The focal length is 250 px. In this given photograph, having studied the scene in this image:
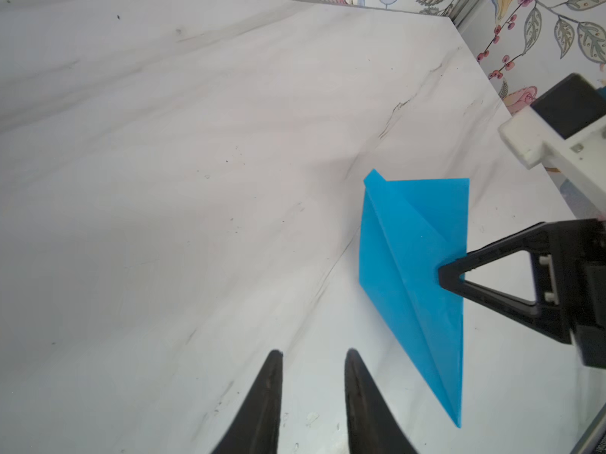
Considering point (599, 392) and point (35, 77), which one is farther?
point (599, 392)

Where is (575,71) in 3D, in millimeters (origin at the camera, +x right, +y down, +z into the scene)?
(525, -280, 458)

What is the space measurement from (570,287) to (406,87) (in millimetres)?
398

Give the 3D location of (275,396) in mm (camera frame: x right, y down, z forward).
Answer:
(-8, 49, 80)

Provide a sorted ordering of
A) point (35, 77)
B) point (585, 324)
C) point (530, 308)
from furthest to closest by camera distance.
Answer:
point (35, 77), point (530, 308), point (585, 324)

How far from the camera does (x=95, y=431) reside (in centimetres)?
19.2

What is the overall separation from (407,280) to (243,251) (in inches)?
6.25

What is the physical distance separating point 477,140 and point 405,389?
0.413 meters

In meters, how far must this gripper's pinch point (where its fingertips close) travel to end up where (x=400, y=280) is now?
0.158

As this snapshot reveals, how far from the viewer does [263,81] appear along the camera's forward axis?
0.344 metres

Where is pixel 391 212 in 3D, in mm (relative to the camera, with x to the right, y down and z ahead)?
(79, -13, 222)

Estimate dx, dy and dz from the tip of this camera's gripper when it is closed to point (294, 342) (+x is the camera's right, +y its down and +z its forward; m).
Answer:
(-0.012, 0.055, 0.153)

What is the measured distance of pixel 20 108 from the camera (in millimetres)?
248

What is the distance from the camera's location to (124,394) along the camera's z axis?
203mm

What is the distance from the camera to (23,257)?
0.212 m

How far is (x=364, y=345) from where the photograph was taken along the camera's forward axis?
0.267 metres

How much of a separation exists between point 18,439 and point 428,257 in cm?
31.7

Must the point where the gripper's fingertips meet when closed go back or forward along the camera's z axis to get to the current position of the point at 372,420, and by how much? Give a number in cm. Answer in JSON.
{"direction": "back", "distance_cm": 3.2}

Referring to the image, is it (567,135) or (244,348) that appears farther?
(244,348)

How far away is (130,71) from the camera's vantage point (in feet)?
0.958

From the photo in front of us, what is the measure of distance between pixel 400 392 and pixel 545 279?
17.7 centimetres

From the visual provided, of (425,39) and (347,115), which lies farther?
(425,39)

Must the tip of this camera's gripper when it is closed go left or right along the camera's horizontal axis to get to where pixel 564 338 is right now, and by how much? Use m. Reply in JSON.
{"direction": "right", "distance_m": 0.148}

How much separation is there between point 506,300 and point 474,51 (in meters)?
0.690

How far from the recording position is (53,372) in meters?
0.196

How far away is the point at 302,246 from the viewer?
0.282m

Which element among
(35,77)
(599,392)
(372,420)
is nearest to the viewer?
(372,420)
